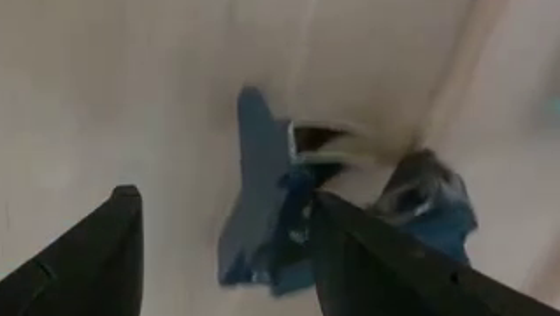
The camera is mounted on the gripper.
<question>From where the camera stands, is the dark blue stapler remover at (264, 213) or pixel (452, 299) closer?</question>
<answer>pixel (452, 299)</answer>
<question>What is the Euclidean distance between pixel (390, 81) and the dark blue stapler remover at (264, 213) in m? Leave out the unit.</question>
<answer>0.039</answer>
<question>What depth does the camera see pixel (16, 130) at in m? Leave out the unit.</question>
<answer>0.108</answer>
